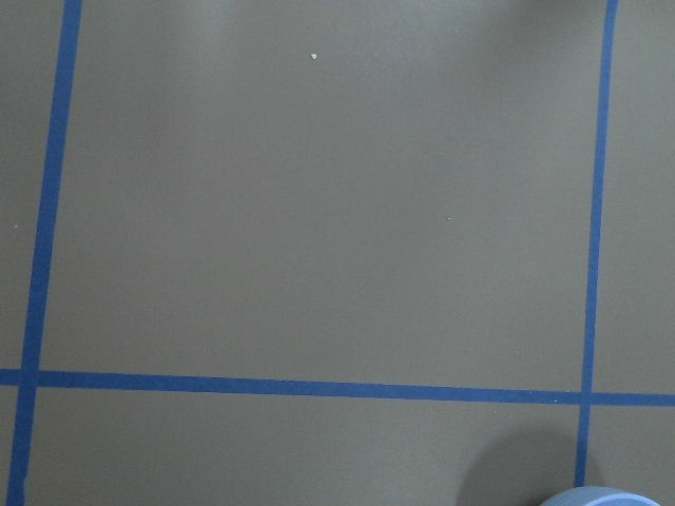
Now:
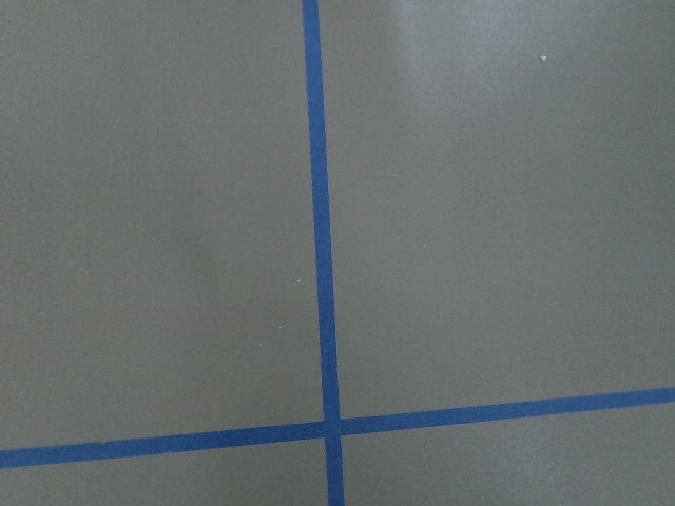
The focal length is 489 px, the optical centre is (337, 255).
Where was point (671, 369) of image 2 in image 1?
[388, 367]
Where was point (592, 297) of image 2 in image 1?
[321, 289]
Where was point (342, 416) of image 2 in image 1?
[40, 368]
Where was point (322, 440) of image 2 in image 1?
[16, 387]
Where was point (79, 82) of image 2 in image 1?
out of view
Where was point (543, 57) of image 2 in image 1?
[314, 55]
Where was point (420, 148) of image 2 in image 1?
[171, 118]
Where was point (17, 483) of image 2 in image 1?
out of view
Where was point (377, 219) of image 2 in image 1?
[112, 180]
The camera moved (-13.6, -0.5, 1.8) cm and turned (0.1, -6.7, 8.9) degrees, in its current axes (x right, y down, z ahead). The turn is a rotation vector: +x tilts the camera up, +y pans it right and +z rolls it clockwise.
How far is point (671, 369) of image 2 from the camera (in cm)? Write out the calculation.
Match in image 1: (388, 367)
Lens distortion: small
Without the rotation = (388, 367) rotated by (-0.1, 6.7, -8.9) degrees = (464, 356)
Parallax in x = 464 - 671 = -207 px
Pixels from centre = 464 - 337 = 127 px
Depth = (focal length * move right - pixels from centre * move ahead) / parallax = (489 * (-13.6) - 127 * 1.8) / (-207) = (-6650.4 - 228.6) / (-207) = -6879 / (-207) = 33.2 cm
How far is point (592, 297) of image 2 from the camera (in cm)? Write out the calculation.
Match in image 1: (321, 289)
Lens distortion: small
Without the rotation = (321, 289) rotated by (-0.1, 6.7, -8.9) degrees = (384, 288)
Parallax in x = 384 - 592 = -208 px
Pixels from centre = 384 - 337 = 47 px
Depth = (focal length * move right - pixels from centre * move ahead) / parallax = (489 * (-13.6) - 47 * 1.8) / (-208) = (-6650.4 - 84.6) / (-208) = -6735 / (-208) = 32.4 cm
